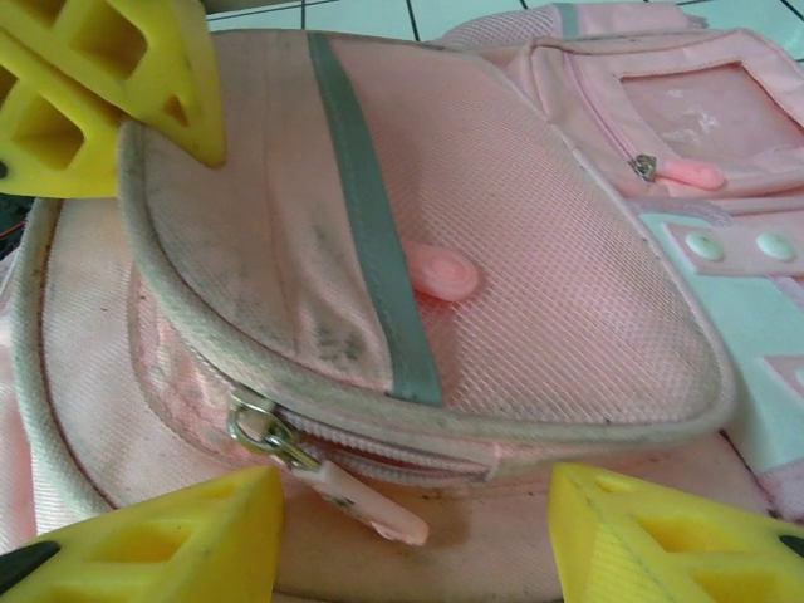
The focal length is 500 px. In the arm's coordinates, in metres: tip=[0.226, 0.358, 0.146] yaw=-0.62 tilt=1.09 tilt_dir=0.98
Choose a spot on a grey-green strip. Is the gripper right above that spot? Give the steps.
Grey-green strip: at (417, 383)
Spot straight below the gripper: (412, 490)
Offset right in the image ≈ 0.002 m
Offset up in the image ≈ 0.013 m
Image right, in the arm's axes = (cos(yaw), sin(yaw)) = (cos(-0.62), sin(-0.62)) = (0.814, -0.581)
Image up, in the arm's axes = (-sin(yaw), cos(yaw)) = (0.581, 0.814)
Move = offset right × image right + offset up × image up = 0.002 × (0.814, -0.581) + 0.013 × (0.581, 0.814) = (0.009, 0.009) m
New position = tip + move = (0.226, 0.358) + (0.009, 0.009) = (0.235, 0.367) m
Distance to move = √(0.009² + 0.009²) = 0.013 m
Lined up (within 0.02 m)? 0.013 < 0.02, so yes
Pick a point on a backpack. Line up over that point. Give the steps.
Backpack: at (255, 310)
Spot straight below the gripper: (412, 490)
Offset right in the image ≈ -0.024 m
Offset up in the image ≈ 0.022 m
Image right, in the arm's axes = (cos(yaw), sin(yaw)) = (cos(-0.62), sin(-0.62)) = (0.814, -0.581)
Image up, in the arm's axes = (-sin(yaw), cos(yaw)) = (0.581, 0.814)
Move = offset right × image right + offset up × image up = -0.024 × (0.814, -0.581) + 0.022 × (0.581, 0.814) = (-0.007, 0.032) m
New position = tip + move = (0.226, 0.358) + (-0.007, 0.032) = (0.219, 0.390) m
Distance to move = √((-0.007)² + 0.032²) = 0.033 m
Lined up to begin with (within 0.02 m)? 0.033 ≥ 0.02, so no
